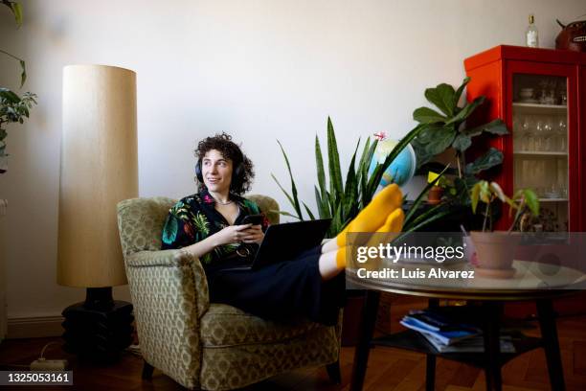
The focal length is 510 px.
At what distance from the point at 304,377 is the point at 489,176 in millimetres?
1850

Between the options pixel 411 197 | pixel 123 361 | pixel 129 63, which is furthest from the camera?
pixel 411 197

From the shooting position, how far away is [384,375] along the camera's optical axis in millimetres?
2135

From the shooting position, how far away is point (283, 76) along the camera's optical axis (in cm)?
310

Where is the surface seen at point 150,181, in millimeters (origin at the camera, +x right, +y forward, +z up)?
(-792, 2869, 77)

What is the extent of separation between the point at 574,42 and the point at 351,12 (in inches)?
59.5

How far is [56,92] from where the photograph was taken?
270cm

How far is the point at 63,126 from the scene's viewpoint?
227cm

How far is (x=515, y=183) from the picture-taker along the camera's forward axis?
3264mm

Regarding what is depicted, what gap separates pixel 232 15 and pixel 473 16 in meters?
1.68

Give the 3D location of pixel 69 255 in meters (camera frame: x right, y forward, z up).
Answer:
(-0.98, 2.26, -0.26)

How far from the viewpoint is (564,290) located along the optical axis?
128cm

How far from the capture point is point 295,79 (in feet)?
10.2

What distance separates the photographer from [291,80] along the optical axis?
312 centimetres

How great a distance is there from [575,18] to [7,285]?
4.12 m

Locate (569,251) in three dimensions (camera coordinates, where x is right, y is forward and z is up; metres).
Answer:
(1.88, 3.50, -0.38)

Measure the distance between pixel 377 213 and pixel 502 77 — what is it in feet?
7.02

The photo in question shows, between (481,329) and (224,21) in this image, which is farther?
(224,21)

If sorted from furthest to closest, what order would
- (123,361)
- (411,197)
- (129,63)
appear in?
(411,197), (129,63), (123,361)

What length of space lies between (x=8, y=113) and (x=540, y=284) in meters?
1.99

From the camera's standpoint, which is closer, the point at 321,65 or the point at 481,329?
the point at 481,329

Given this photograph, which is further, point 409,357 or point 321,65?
point 321,65

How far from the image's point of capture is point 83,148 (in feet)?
7.31
